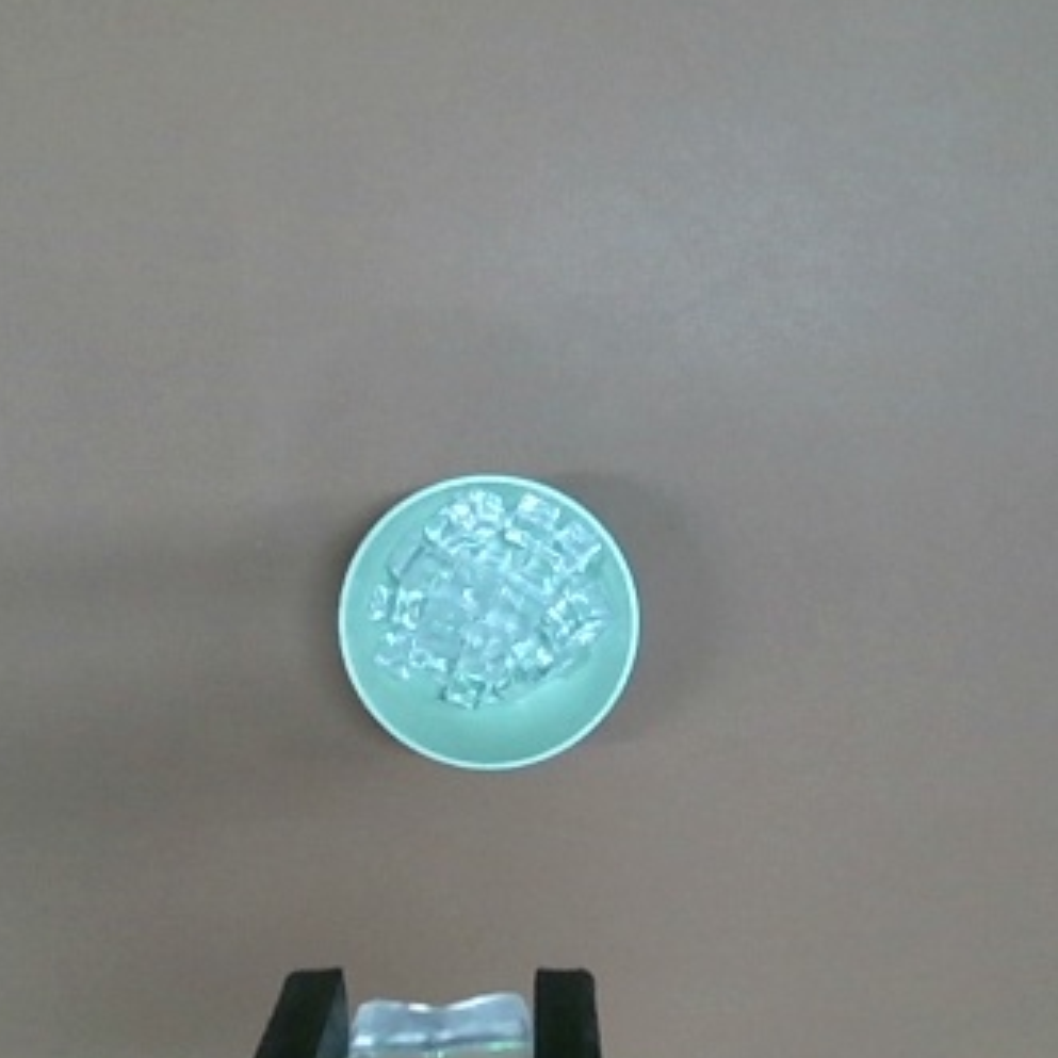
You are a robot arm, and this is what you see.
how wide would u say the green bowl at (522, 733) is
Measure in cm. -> 13.5 cm.
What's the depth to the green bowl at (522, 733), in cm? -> 57.8 cm.
